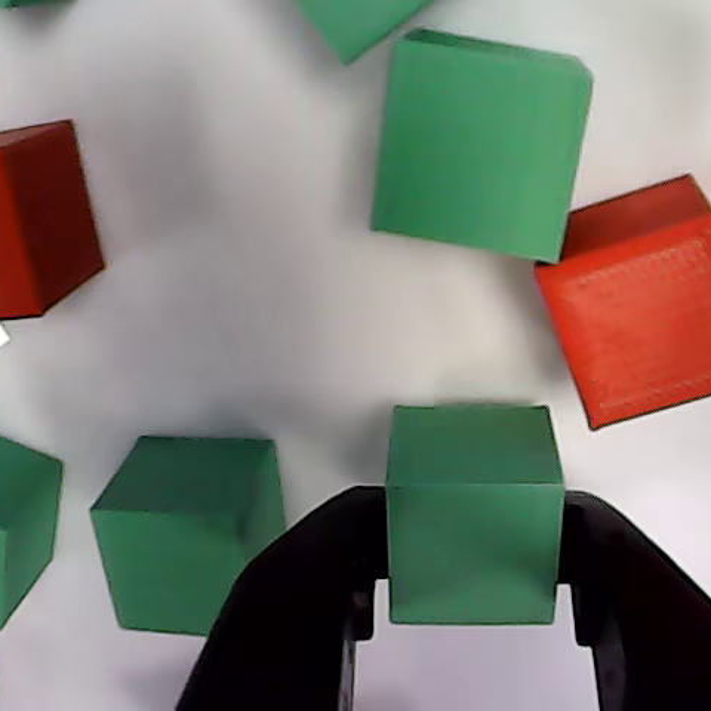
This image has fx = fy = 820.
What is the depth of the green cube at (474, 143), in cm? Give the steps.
True span ≈ 2.1 cm
Edges: (383, 127), (577, 162)
Span in the image = √((577 - 383)² + (162 - 127)²) = 197 px
Depth = focal length · true span / span in the image = 820 · 2.1 / 197 = 8.7 cm
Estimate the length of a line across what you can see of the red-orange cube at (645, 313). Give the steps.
True span ≈ 2.7 cm
Edges: (613, 199), (671, 405)
Span in the image = √((671 - 613)² + (405 - 199)²) = 214 px
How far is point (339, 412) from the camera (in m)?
0.117
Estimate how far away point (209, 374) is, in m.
0.116
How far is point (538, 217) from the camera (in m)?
0.088
